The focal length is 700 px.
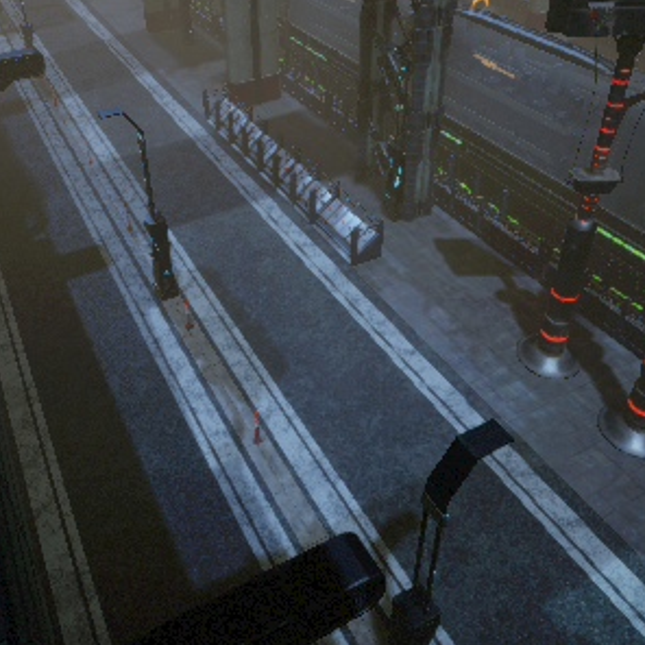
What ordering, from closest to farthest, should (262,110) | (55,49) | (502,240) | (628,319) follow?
(628,319)
(502,240)
(262,110)
(55,49)

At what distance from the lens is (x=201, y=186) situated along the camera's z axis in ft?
75.2

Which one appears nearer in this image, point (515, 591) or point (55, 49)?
point (515, 591)

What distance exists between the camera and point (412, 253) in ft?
66.8

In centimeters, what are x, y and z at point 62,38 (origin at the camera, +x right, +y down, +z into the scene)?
(-1363, -1480, 3340)

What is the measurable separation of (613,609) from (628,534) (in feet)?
5.06

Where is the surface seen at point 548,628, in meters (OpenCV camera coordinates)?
(3.63, 4.91, 13.01)

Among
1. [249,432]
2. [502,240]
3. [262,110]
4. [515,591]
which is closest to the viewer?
[515,591]

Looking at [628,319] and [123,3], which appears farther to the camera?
[123,3]

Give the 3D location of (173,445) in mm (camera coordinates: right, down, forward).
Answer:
(-3268, 2545, 15344)

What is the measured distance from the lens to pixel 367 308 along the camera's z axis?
61.1 ft

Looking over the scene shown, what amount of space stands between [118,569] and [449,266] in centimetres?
1155

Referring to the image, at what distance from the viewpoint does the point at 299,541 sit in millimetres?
13889

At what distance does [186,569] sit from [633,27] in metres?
12.3

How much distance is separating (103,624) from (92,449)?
368cm

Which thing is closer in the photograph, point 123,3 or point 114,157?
point 114,157

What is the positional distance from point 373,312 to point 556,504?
243 inches

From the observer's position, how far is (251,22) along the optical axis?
2502 cm

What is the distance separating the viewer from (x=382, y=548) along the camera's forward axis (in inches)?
547

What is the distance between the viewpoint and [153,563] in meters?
13.5

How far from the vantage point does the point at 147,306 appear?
18519 millimetres

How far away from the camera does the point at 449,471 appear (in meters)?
8.65

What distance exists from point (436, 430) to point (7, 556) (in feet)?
33.3
